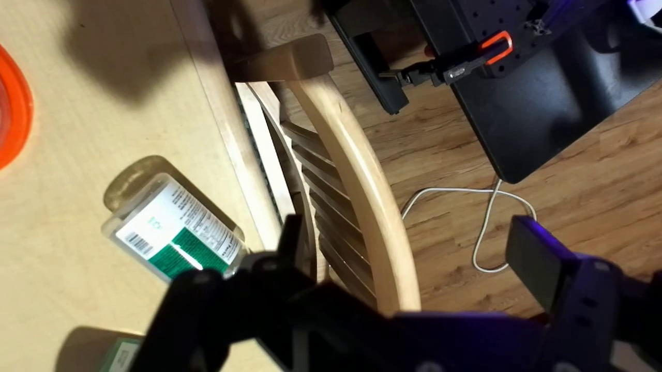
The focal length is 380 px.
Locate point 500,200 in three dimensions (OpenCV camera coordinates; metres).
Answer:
(0.684, 0.057, 1.557)

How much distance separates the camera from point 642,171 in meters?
1.70

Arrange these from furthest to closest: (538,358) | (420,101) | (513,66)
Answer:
(420,101) > (513,66) > (538,358)

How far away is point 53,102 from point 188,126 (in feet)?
0.41

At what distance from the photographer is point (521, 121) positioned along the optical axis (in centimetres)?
53.5

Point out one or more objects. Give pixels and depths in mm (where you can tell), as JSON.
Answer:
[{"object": "red disc", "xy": [18, 109], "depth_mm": 354}, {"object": "clear bottle", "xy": [178, 228]}]

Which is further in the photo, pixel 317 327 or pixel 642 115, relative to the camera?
pixel 642 115

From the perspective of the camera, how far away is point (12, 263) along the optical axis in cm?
40.4

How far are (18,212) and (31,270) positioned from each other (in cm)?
6.8

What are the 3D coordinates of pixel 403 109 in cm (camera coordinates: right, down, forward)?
(24.6, -27.4, 134.7)

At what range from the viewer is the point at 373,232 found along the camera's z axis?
393mm

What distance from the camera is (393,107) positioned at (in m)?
1.25

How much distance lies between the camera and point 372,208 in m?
0.36

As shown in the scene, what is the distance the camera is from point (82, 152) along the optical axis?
38.8cm

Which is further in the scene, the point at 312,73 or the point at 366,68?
the point at 366,68

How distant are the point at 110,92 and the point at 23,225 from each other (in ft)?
0.55

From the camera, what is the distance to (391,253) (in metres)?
0.38

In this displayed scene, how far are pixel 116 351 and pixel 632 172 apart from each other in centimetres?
203.6
